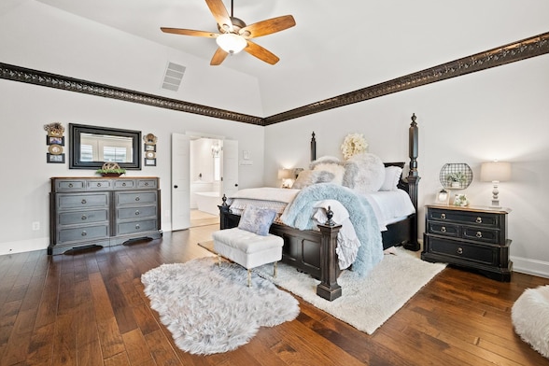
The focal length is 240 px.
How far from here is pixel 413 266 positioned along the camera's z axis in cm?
306

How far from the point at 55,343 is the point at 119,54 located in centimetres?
422

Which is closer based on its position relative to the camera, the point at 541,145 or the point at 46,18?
the point at 541,145

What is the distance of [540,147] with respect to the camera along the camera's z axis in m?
2.82

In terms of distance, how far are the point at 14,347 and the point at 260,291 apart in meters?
1.74

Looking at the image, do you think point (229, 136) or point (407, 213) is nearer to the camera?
point (407, 213)

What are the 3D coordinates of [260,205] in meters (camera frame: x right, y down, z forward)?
(-0.17, 0.29, 3.14)

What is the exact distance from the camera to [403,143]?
407cm

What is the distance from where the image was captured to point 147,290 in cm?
245

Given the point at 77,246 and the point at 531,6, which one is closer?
the point at 531,6

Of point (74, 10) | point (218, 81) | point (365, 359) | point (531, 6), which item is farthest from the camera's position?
point (218, 81)

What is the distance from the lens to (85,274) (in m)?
2.91

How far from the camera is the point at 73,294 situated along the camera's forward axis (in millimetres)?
2392

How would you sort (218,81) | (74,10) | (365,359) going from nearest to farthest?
(365,359) → (74,10) → (218,81)

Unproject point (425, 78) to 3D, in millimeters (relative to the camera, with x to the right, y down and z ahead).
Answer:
(2338, -1617, 3746)

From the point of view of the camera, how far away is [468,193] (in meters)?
3.35

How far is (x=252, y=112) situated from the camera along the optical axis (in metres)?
6.49

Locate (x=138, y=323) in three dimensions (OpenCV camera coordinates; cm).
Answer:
(-105, 109, 192)

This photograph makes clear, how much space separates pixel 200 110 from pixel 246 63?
1.48 meters

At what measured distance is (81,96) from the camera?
4221mm

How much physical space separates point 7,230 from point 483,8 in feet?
23.0

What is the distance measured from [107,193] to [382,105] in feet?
16.2

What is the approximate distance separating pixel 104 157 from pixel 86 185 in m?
0.79
